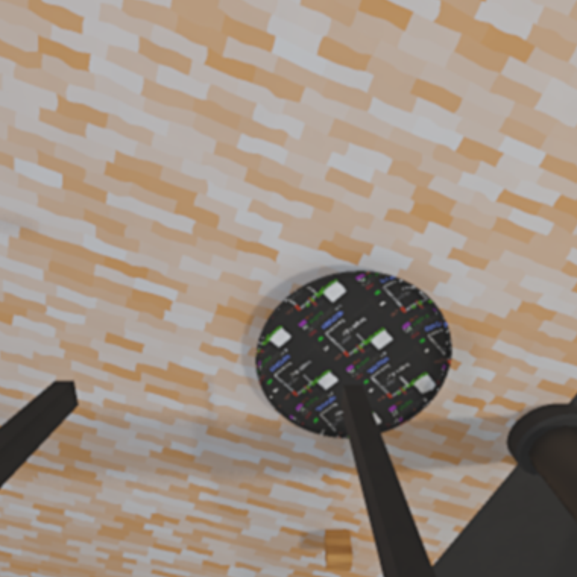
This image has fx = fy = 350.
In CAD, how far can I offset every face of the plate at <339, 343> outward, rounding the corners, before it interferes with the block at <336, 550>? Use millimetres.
167
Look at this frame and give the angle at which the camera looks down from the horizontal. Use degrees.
69
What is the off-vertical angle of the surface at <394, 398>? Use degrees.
88
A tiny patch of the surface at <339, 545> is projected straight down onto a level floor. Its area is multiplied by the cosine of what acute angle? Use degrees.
90
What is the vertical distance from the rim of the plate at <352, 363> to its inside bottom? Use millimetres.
11
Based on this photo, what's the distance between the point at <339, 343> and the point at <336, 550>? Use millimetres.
278
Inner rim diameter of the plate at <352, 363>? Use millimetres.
183
